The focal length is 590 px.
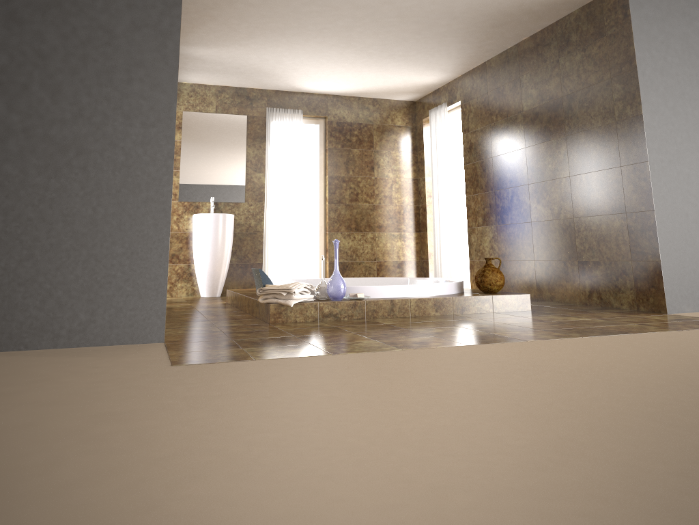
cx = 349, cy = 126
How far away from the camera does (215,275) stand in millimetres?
6439

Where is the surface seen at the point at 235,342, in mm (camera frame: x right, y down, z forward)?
(-579, 1090, 2987)

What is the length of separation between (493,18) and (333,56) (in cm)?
177

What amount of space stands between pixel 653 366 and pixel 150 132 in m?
2.58

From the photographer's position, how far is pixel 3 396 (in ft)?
6.12

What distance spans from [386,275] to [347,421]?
6.09m

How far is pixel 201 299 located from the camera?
20.1 ft

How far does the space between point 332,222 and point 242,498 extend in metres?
6.38

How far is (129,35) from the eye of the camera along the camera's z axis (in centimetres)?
327

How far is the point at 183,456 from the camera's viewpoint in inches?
50.0

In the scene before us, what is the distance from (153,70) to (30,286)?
1.25 metres

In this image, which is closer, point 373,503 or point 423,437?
point 373,503

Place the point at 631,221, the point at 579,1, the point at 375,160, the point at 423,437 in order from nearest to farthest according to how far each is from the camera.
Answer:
1. the point at 423,437
2. the point at 631,221
3. the point at 579,1
4. the point at 375,160

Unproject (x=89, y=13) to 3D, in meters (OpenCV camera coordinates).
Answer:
(-1.42, -0.62, 3.22)

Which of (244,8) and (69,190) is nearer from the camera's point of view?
(69,190)

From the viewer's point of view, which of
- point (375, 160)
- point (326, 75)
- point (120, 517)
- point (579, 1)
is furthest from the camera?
point (375, 160)

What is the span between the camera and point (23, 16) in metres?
3.11

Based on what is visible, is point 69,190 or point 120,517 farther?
point 69,190

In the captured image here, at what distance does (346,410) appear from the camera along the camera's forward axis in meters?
1.64

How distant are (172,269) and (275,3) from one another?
344 centimetres

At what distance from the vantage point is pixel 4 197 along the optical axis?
291cm

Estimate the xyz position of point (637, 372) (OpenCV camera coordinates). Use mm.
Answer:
(1023, 874, 2097)

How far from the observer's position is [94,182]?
3.06 m
